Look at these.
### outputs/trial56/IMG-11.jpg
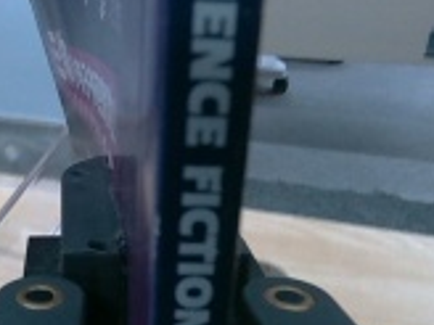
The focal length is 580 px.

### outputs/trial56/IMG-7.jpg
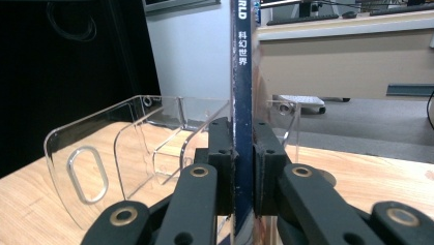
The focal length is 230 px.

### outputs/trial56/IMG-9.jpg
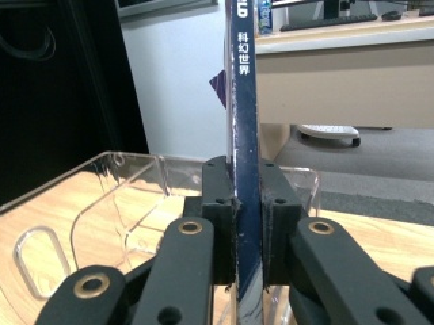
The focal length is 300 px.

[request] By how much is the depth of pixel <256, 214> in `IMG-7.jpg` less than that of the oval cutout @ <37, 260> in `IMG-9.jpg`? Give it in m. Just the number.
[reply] 0.19
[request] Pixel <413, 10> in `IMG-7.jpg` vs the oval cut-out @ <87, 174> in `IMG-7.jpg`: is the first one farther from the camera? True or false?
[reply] true
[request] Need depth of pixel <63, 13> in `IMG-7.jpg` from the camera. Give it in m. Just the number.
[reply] 1.26
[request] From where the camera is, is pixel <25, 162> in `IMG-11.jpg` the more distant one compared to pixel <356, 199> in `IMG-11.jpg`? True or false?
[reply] false
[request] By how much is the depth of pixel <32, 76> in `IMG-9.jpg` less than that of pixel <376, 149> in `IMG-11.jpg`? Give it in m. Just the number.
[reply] 0.42
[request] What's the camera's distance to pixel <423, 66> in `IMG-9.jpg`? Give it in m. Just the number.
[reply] 1.12
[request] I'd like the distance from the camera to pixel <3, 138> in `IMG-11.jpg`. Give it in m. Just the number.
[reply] 0.31
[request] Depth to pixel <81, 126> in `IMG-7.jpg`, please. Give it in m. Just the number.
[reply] 0.27
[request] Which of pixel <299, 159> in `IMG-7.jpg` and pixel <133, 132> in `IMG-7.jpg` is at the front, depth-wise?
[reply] pixel <133, 132> in `IMG-7.jpg`
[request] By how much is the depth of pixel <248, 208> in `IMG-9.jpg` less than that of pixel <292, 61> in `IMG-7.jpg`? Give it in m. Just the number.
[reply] 1.26
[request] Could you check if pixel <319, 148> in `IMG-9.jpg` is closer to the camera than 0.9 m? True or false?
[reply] false
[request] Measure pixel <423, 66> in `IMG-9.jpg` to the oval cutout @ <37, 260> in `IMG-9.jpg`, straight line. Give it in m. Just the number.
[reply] 1.35
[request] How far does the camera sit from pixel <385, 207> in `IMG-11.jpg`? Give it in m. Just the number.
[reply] 1.54
